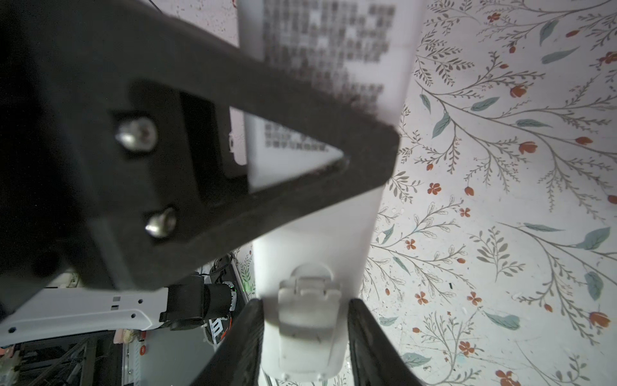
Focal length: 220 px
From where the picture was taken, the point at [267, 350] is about 0.106 m away.
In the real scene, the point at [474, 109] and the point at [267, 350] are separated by 0.363 m, point to point.
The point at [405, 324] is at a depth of 0.275 m.
